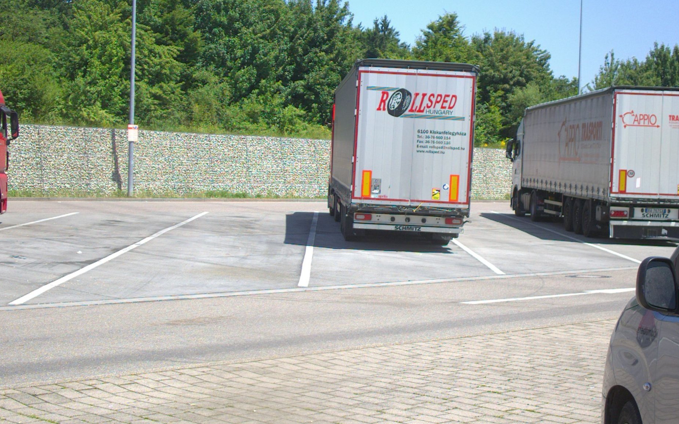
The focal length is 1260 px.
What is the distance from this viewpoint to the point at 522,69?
231ft

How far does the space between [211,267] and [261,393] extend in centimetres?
1311

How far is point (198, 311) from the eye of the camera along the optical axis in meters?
15.1

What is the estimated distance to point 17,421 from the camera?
24.0 feet

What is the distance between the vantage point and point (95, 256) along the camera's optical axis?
22.4 m

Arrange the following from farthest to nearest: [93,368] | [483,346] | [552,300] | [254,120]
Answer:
[254,120] > [552,300] > [483,346] > [93,368]

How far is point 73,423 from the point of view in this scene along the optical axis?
7271mm

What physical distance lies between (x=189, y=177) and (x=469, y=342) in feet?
132

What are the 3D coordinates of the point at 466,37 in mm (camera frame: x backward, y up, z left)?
(-69945, 9585, -7028)

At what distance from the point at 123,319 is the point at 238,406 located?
20.6ft

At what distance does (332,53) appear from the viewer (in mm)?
59898

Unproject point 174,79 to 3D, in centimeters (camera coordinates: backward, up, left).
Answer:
(-5304, 552, 695)

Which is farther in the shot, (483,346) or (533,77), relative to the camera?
(533,77)

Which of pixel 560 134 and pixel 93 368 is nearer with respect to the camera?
pixel 93 368

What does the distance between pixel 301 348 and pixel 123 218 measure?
77.9 feet

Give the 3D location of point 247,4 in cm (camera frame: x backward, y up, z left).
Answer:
(-5768, 942, 419)

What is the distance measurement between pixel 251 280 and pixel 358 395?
11.2 metres

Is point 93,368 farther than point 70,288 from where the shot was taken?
No

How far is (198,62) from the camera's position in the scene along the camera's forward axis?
56.1 metres

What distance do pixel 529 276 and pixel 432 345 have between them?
1188 centimetres

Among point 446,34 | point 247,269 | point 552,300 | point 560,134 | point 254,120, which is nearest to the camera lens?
point 552,300

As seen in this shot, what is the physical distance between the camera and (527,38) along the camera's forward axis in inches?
2925

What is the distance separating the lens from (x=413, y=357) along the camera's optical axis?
1017cm
